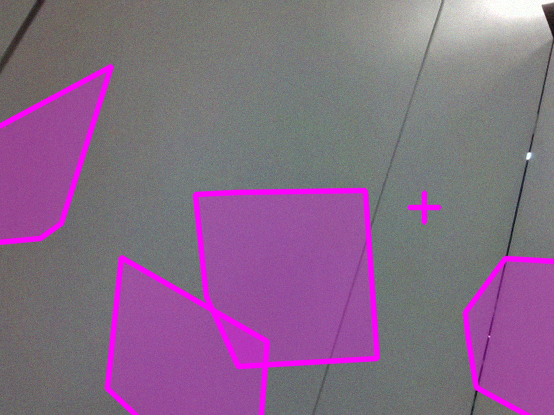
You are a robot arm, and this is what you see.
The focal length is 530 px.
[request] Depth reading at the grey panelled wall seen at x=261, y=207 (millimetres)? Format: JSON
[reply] {"value_mm": 452}
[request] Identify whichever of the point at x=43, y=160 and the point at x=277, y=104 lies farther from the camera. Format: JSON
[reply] {"value": "point at x=277, y=104"}
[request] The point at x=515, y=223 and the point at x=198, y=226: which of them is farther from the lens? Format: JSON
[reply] {"value": "point at x=515, y=223"}
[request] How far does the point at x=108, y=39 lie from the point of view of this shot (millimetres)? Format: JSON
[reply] {"value_mm": 344}
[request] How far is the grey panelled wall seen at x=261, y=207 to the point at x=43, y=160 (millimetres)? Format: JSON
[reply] {"value_mm": 185}
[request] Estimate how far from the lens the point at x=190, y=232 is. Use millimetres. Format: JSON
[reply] {"value_mm": 399}
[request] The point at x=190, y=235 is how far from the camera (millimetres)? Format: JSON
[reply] {"value_mm": 399}
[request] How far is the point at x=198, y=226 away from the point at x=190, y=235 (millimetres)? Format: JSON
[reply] {"value_mm": 10}
